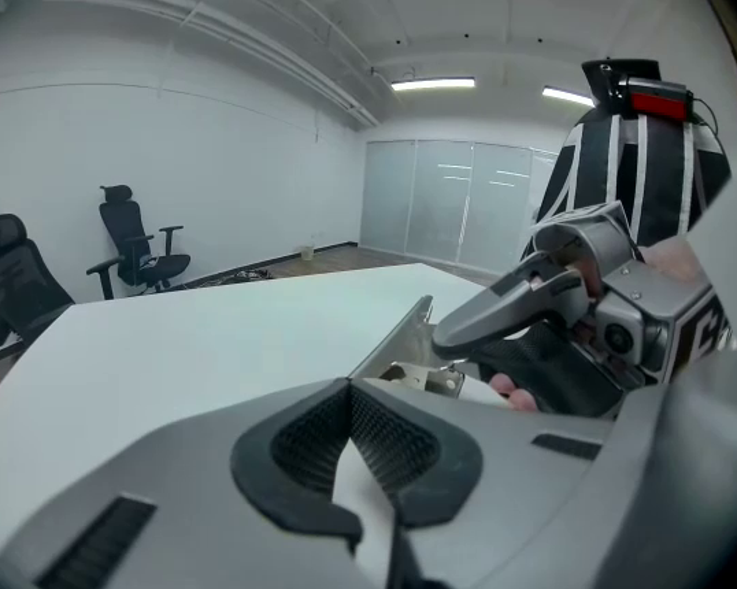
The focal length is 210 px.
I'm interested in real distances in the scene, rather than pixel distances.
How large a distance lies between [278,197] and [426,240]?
9.292 ft

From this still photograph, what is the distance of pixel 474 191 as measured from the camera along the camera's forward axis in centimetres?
329.6

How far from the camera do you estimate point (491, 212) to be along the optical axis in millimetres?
3310

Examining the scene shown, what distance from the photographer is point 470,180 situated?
3250 mm

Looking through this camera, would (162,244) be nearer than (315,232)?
Yes

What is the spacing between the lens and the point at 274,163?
2296mm

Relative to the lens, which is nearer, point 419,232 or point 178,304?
point 178,304

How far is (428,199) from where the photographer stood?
12.119 ft

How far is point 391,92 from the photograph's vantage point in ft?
9.734

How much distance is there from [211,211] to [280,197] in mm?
1039

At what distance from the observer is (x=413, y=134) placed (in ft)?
10.931

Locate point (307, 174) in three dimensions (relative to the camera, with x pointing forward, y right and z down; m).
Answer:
(2.890, -0.944, -1.913)

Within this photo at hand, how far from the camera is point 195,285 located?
1840 millimetres

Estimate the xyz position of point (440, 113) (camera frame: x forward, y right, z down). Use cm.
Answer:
(297.1, 141.9, -331.3)

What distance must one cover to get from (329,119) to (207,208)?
2657mm

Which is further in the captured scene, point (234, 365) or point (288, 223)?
point (288, 223)

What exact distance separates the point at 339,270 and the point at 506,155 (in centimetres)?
350.6

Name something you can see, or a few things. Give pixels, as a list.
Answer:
- clip [411, 347]
